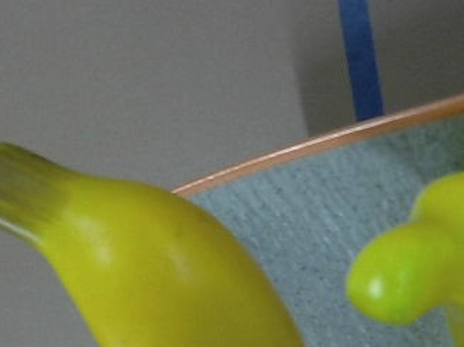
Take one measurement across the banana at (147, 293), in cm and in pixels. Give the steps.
Actual span ≈ 3.5 cm
Endpoints: (94, 337), (227, 230)
Span in the image = √((227 − 94)² + (337 − 230)²) = 171 px
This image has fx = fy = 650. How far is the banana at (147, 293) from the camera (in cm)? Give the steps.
Depth = focal length × actual span ÷ span in the image = 650 × 3.5 ÷ 171 = 13.3 cm
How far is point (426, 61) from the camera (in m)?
0.215
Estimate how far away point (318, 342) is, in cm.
21.6
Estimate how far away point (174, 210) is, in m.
0.135
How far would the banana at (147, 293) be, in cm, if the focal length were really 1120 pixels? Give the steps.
Depth = focal length × actual span ÷ span in the image = 1120 × 3.5 ÷ 171 = 22.9 cm
